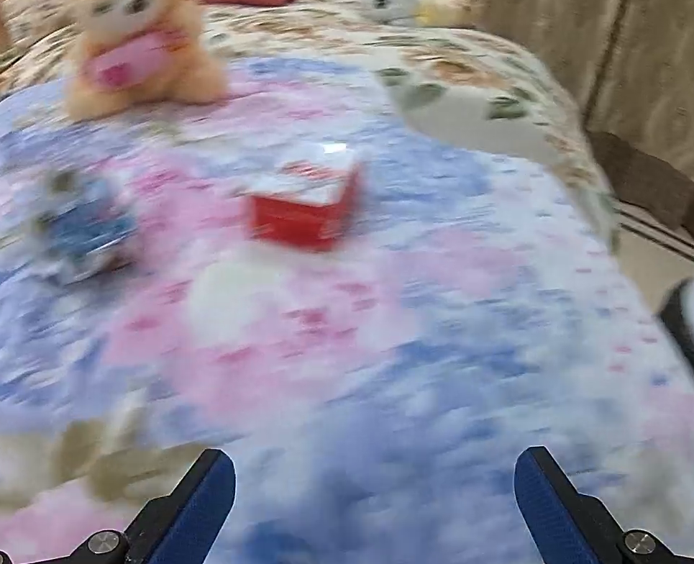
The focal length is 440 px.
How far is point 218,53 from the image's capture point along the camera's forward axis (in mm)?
676

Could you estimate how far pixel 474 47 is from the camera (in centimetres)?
75.5

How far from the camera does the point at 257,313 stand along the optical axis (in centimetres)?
20.8

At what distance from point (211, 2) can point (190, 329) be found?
102.5 cm

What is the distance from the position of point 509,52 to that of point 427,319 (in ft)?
2.81

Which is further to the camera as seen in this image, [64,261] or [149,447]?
[64,261]

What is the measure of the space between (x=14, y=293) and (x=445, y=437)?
239 mm

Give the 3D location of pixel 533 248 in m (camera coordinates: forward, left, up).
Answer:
(0.277, -0.123, 0.025)

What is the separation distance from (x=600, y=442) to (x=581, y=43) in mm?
1702

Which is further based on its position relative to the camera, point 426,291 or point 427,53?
point 427,53

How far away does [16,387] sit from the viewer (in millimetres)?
158

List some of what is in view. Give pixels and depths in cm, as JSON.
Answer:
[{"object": "red box", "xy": [305, 203], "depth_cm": 23.4}, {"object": "teddy bear", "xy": [139, 30], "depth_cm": 34.3}, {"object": "crumpled blue wrapper", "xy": [82, 224], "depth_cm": 20.7}]

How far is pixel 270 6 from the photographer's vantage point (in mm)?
932

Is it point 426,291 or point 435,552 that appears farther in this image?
point 426,291

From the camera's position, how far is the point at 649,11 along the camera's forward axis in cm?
113.9

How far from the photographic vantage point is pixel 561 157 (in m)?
0.59

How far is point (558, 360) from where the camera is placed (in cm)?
20.2

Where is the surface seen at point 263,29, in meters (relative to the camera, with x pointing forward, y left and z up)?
(0.726, 0.159, 0.477)
